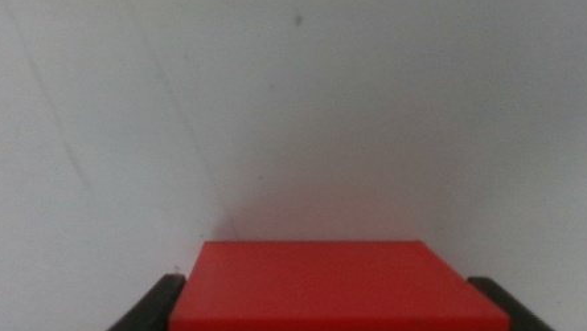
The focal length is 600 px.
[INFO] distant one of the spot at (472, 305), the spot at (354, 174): spot at (354, 174)
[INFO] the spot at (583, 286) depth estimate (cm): 14.5
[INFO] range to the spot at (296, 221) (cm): 13.6
